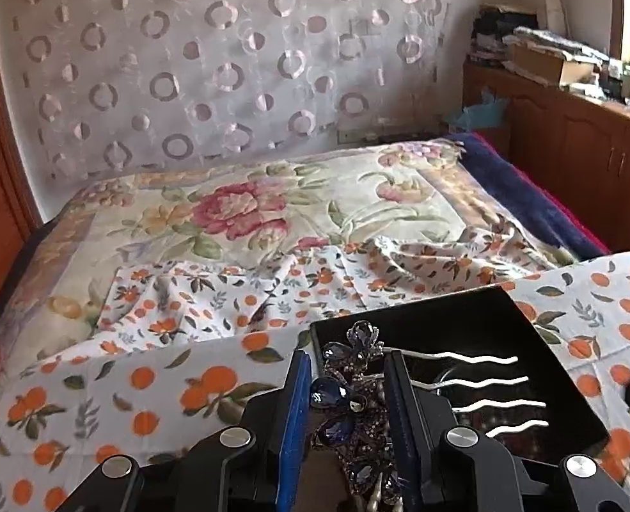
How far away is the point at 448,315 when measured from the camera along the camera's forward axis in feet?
0.77

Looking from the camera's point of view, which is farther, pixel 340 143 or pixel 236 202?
pixel 340 143

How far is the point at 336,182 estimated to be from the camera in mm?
1131

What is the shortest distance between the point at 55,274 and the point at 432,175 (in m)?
1.07

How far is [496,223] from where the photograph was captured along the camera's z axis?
882 mm

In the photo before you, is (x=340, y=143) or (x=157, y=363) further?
(x=340, y=143)

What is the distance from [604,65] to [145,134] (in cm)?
223.0

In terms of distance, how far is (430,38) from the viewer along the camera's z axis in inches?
70.80

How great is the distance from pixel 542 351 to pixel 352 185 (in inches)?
37.72

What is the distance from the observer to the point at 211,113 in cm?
183.6

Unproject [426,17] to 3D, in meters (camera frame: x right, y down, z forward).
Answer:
(0.557, -1.253, 1.729)

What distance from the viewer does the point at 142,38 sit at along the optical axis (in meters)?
1.54

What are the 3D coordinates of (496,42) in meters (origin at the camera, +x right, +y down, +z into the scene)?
(0.923, -1.129, 1.682)

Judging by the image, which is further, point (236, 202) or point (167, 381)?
point (236, 202)

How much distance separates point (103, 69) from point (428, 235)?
1.71m

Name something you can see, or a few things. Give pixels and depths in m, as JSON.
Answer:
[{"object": "black box", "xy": [515, 334], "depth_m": 0.217}, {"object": "blue jeweled hair comb", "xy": [349, 404], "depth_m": 0.123}]

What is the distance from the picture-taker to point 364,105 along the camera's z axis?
1.96 meters

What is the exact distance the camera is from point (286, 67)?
1793 millimetres
